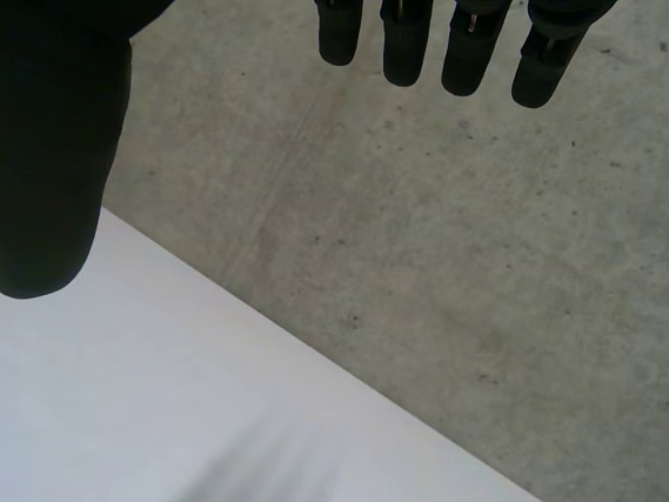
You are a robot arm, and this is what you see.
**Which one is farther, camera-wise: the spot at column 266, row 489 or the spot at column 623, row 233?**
the spot at column 623, row 233

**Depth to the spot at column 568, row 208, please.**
approximately 63.2 cm

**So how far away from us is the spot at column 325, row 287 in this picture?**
approximately 72.2 cm

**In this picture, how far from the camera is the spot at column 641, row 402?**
approximately 62.7 cm

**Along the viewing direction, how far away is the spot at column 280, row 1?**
approximately 70.4 cm

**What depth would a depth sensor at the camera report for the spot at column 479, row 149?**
approximately 65.3 cm

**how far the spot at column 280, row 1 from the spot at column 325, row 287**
approximately 44.6 cm

